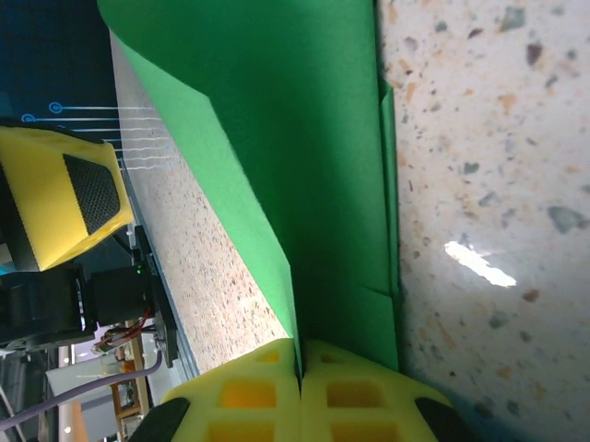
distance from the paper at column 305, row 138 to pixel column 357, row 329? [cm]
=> 4.3 cm.
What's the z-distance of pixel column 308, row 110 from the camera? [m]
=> 0.074 m.
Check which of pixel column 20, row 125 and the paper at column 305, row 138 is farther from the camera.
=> Pixel column 20, row 125.
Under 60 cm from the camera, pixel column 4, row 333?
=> Yep.
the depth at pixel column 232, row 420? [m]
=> 0.057 m.
